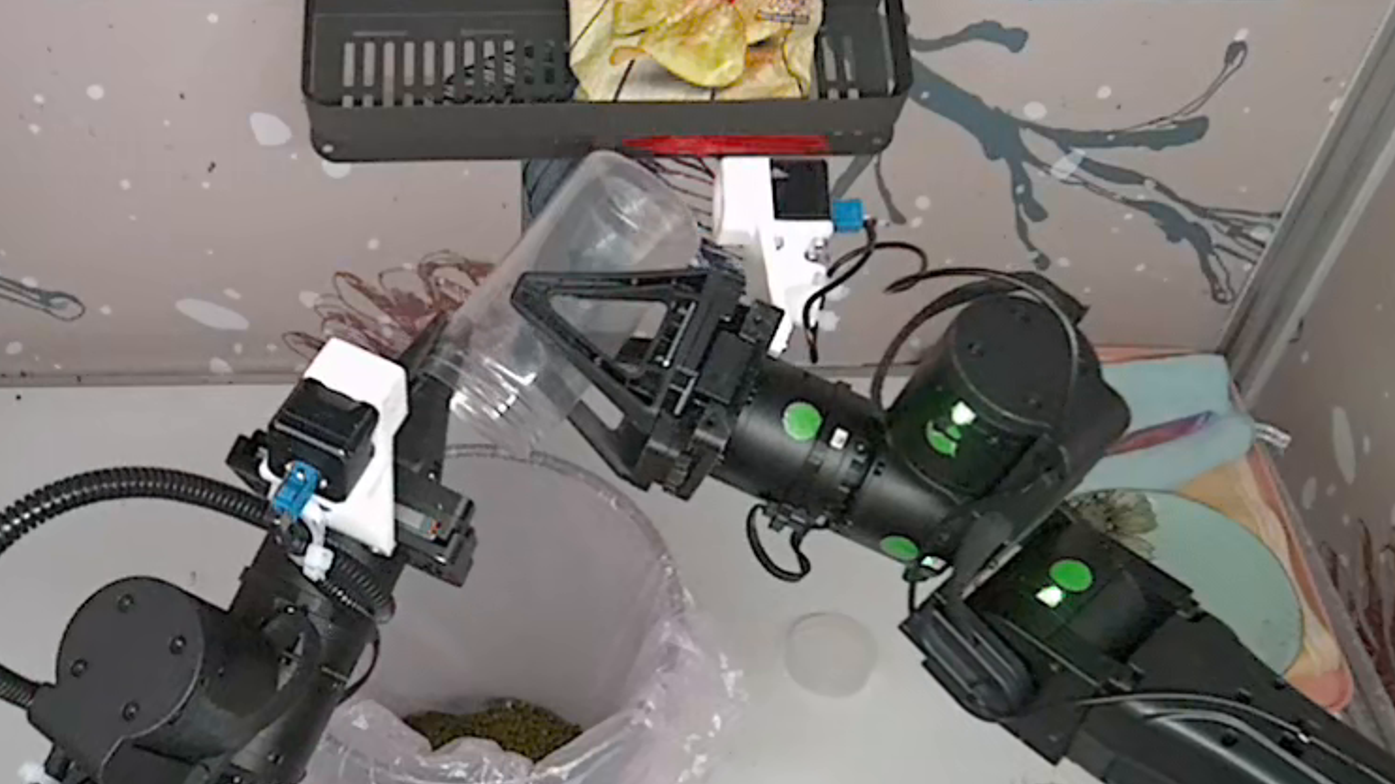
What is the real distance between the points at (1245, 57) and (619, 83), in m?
0.525
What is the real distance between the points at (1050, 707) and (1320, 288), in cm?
86.5
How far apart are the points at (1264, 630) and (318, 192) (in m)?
0.822
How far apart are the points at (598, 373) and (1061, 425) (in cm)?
16.8
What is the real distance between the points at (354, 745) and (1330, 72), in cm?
92.8
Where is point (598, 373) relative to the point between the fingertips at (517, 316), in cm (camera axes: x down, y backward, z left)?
2.9, 5.3, -3.1
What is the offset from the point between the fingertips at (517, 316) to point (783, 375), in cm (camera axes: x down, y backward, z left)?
2.7, 2.7, -10.8
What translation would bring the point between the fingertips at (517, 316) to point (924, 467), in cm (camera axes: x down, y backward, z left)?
6.5, 6.8, -15.3
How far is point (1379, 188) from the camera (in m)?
1.095
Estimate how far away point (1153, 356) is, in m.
1.227
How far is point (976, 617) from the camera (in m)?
0.523
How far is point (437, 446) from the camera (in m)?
0.606
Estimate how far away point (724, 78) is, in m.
0.891
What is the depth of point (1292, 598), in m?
1.060
